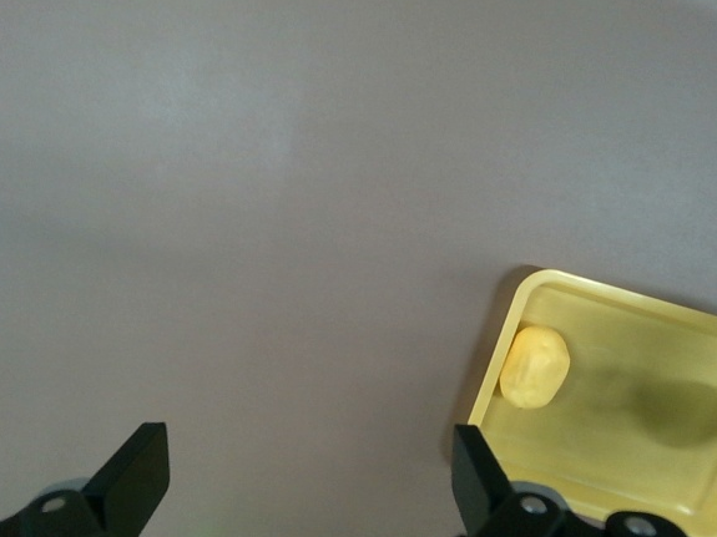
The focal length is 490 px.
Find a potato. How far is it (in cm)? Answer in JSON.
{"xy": [535, 366], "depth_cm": 50.9}
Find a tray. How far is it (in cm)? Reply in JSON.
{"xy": [489, 393], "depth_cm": 54.3}
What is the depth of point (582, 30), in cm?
48.5
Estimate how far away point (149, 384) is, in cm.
59.9
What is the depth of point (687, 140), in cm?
49.4
